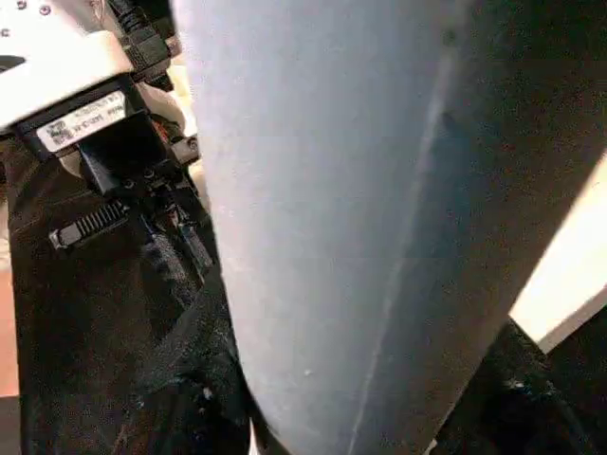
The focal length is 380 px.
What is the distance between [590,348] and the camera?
205mm

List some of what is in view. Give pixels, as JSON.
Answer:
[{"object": "leg", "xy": [360, 190]}]

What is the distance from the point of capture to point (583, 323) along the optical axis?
0.700ft
